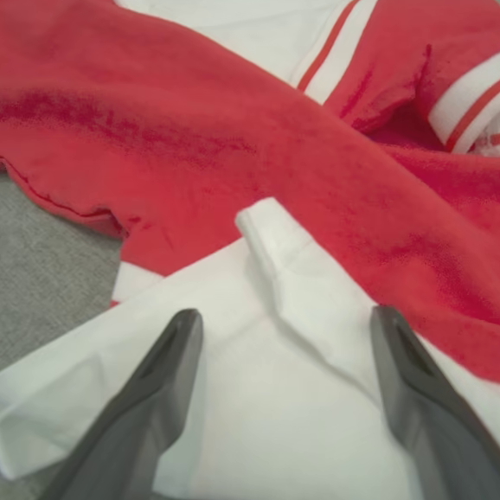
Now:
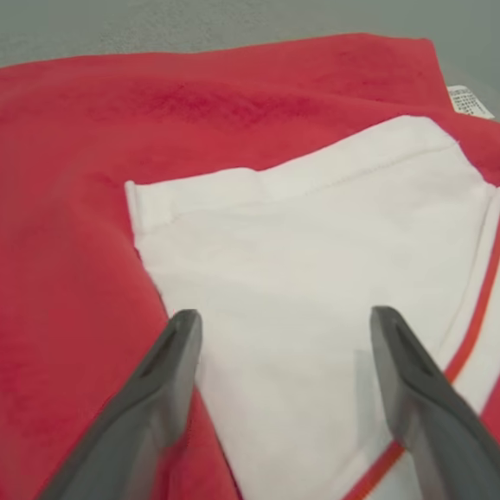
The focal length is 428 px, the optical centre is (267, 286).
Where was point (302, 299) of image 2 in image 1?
[283, 14]
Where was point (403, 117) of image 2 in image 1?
out of view
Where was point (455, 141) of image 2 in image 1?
out of view
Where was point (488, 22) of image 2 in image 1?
out of view
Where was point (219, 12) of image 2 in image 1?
out of view
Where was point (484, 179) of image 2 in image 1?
out of view
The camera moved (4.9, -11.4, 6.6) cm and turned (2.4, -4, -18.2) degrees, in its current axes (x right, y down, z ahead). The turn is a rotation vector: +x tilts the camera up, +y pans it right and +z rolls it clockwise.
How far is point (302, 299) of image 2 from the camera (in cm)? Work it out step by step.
Match in image 1: (283, 14)
Lens distortion: small
Without the rotation = (283, 14) rotated by (-2.4, 4, 18.2) degrees = (392, 58)
Shift in y = 58 − 299 = -241 px
Pixels from centre = 58 − 286 = -228 px
Depth = (focal length × move down − pixels from centre × move ahead) ÷ shift = (428 × (-11.4) − (-228) × 6.6) ÷ (-241) = (-4879.2 − (-1504.8)) ÷ (-241) = -3374.4 ÷ (-241) = 14.0 cm
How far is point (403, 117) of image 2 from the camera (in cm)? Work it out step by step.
Match in image 1: out of view, so can't triangulate
Estimated depth ≈ 18.8 cm
